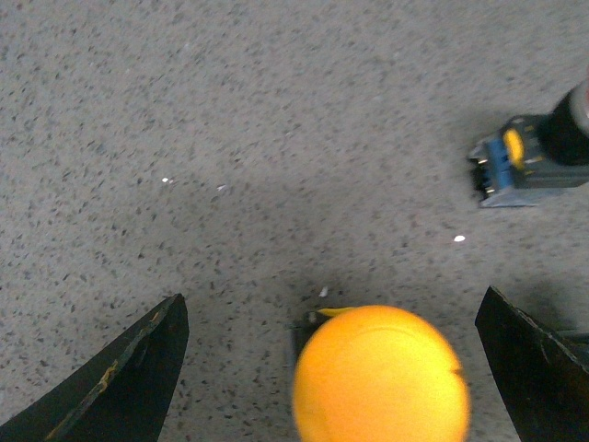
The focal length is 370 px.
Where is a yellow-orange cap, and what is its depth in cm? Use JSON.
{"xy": [379, 378], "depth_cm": 7.6}
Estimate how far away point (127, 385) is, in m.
0.071
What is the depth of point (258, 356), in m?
0.147
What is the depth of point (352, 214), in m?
0.171
